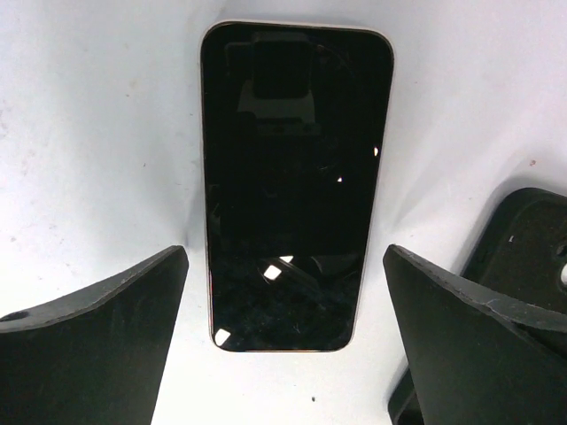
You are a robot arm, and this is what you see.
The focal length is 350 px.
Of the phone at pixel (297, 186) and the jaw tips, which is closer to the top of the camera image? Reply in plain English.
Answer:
The phone at pixel (297, 186) is nearer the top of the camera image than the jaw tips.
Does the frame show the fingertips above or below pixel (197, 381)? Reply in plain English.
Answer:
The fingertips appear above pixel (197, 381) in the frame.
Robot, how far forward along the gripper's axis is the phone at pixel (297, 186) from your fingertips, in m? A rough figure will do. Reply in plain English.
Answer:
Counting only the direction the gripper points, the phone at pixel (297, 186) is ahead of the jaw tips by 0.02 m.
